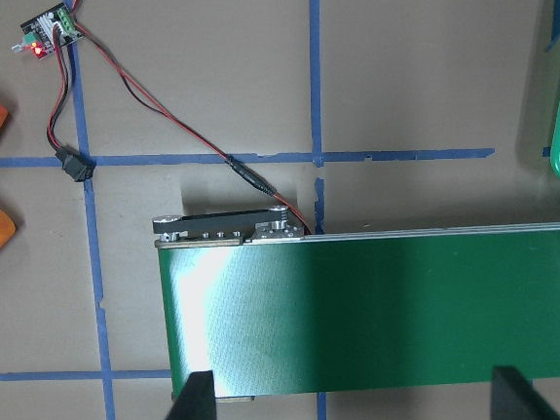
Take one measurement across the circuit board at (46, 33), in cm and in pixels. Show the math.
True size ≈ 5.6 cm
Edge pixels: (21, 47), (71, 20)
Apparent size = √((71 − 21)² + (47 − 20)²) = 57 px
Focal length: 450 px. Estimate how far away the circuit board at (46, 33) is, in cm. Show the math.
Distance from the camera = focal length × true size ÷ apparent size = 450 × 5.6 ÷ 57 = 44.2 cm
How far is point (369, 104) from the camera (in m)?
0.464
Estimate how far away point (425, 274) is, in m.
0.416
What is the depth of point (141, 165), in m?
0.468
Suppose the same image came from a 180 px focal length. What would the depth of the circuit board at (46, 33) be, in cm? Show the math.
Distance from the camera = focal length × true size ÷ apparent size = 180 × 5.6 ÷ 57 = 17.7 cm
